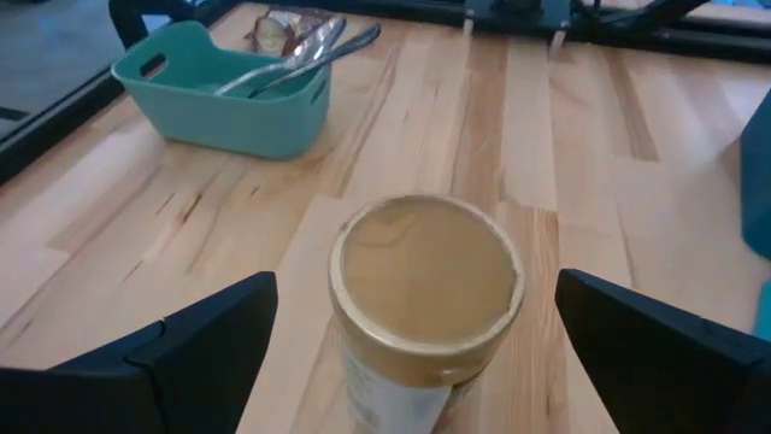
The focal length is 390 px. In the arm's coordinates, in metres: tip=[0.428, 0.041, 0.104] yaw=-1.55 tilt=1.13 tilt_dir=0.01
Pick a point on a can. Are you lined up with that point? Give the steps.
Can: pixel (427, 276)
Going straight down, the gripper lands at: (422, 299)
Gap right in the picture: about 0.001 m
Gap up in the picture: about 0.009 m
Picture right, in the arm's axes = (cos(yaw), sin(yaw)) = (cos(-1.55), sin(-1.55)) = (0.021, -1.000)
Picture up, in the arm's axes = (-sin(yaw), cos(yaw)) = (1.000, 0.021)
Move = gap right * picture right + gap up * picture up = 0.001 * (0.021, -1.000) + 0.009 * (1.000, 0.021) = (0.009, -0.001) m
New position = tip + move = (0.428, 0.041) + (0.009, -0.001) = (0.437, 0.040) m
Distance to move = sqrt(0.009^2 + (-0.001)^2) = 0.009 m
Lined up (within 0.02 m)? 0.009 < 0.02, so yes
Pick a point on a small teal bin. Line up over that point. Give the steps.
Small teal bin: pixel (266, 125)
Going straight down, the gripper lands at: (422, 299)
Gap right in the picture: about -0.096 m
Gap up in the picture: about 0.180 m
Picture right, in the arm's axes = (cos(yaw), sin(yaw)) = (cos(-1.55), sin(-1.55)) = (0.021, -1.000)
Picture up, in the arm's axes = (-sin(yaw), cos(yaw)) = (1.000, 0.021)
Move = gap right * picture right + gap up * picture up = -0.096 * (0.021, -1.000) + 0.180 * (1.000, 0.021) = (0.178, 0.100) m
New position = tip + move = (0.428, 0.041) + (0.178, 0.100) = (0.606, 0.141) m
Distance to move = sqrt(0.178^2 + 0.100^2) = 0.204 m
Lined up already (within 0.02 m)? 0.204 >= 0.02, so no
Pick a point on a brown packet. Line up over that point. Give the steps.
Brown packet: pixel (287, 23)
Going straight down, the gripper lands at: (422, 299)
Gap right in the picture: about -0.117 m
Gap up in the picture: about 0.377 m
Picture right, in the arm's axes = (cos(yaw), sin(yaw)) = (cos(-1.55), sin(-1.55)) = (0.021, -1.000)
Picture up, in the arm's axes = (-sin(yaw), cos(yaw)) = (1.000, 0.021)
Move = gap right * picture right + gap up * picture up = -0.117 * (0.021, -1.000) + 0.377 * (1.000, 0.021) = (0.375, 0.125) m
New position = tip + move = (0.428, 0.041) + (0.375, 0.125) = (0.803, 0.166) m
Distance to move = sqrt(0.375^2 + 0.125^2) = 0.395 m
Lined up already (within 0.02 m)? 0.395 >= 0.02, so no
